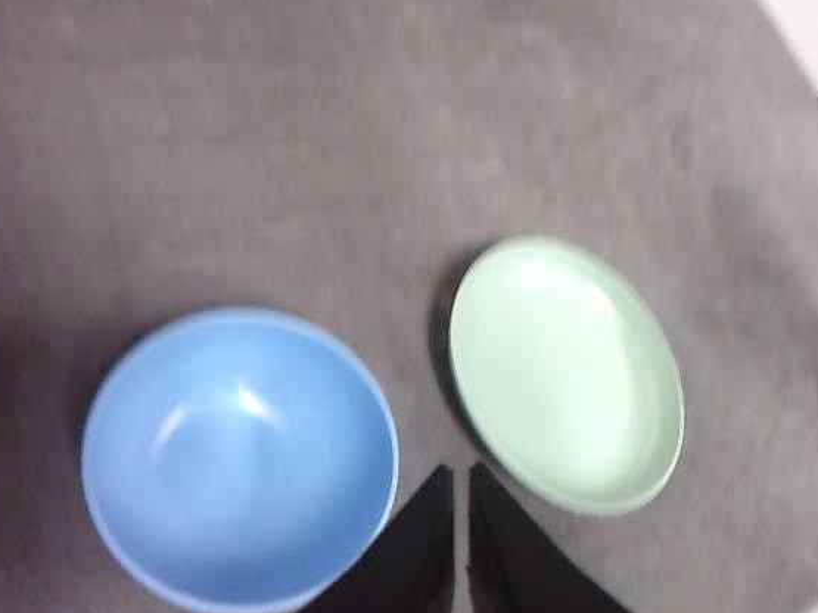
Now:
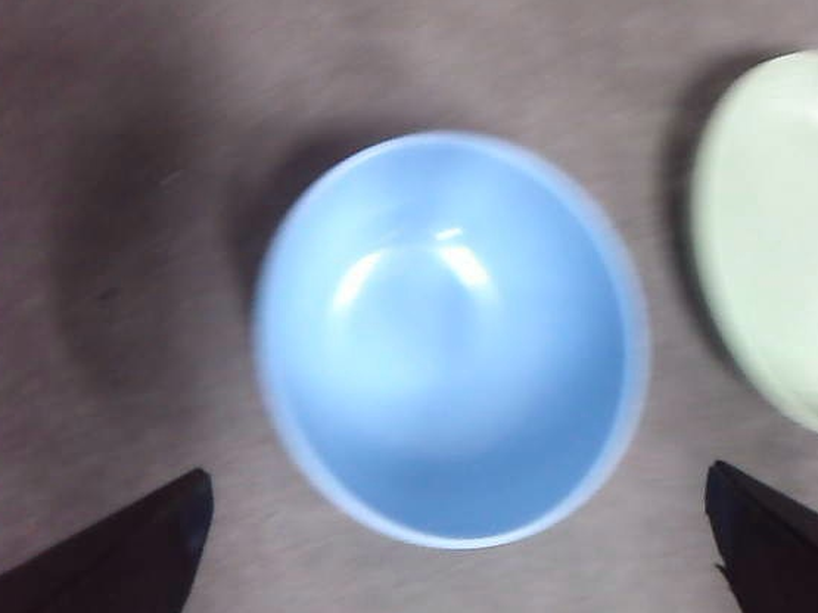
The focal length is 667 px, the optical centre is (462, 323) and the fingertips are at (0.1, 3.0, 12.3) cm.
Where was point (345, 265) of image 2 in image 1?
[158, 420]
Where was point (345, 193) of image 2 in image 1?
[151, 365]
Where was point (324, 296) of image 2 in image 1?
[142, 446]
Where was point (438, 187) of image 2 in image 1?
[230, 353]
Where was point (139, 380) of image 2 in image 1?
out of view
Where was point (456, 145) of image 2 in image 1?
[244, 321]
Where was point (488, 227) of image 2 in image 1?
[276, 379]
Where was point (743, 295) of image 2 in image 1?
[502, 416]
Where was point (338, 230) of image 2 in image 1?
[148, 394]
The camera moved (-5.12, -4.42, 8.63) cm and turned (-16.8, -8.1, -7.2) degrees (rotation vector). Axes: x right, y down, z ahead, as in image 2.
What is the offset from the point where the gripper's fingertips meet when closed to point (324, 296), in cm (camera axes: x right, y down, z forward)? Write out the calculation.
Match in image 1: (142, 446)
Lens distortion: small
With the camera's turn undone = (142, 446) rotated by (16.8, 8.1, 7.2) degrees = (252, 215)
Parallax in y = 215 − 296 = -81 px
Pixels from centre = 215 − 323 = -108 px
Depth = (focal length × move down − pixels from centre × move ahead) / parallax = (667 × (-4.42) − (-108) × 8.63) / (-81) = (-2948.14 − (-932.04)) / (-81) = -2016.1 / (-81) = 24.9 cm
Right of the camera = (x − centre x) × depth / focal length = (324 − 462) × 24.9 / 667 = -5.2 cm
Down from the camera = (y − centre y) × depth / focal length = (296 − 323) × 24.9 / 667 = -1.0 cm
Offset = (right, down, depth) − fingertips = (-5.2, -1.0, 24.9) − (0.1, 3.0, 12.3) = (-5.3, -4.0, 12.6) cm
Would the fingertips close on that exact spot? no
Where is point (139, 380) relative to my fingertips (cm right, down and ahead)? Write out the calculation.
Match in image 1: out of view, so can't triangulate
Estimated depth ≈ 22.9 cm
Right of the camera = (x − centre x) × depth / focal length = (139 − 462) × 22.9 / 667 = -11.1 cm
Down from the camera = (y − centre y) × depth / focal length = (380 − 323) × 22.9 / 667 = 2.0 cm
Offset = (right, down, depth) − fingertips = (-11.1, 2.0, 22.9) − (0.1, 3.0, 12.3) = (-11.2, -1.0, 10.6) cm
Would the fingertips close on that exact spot? no
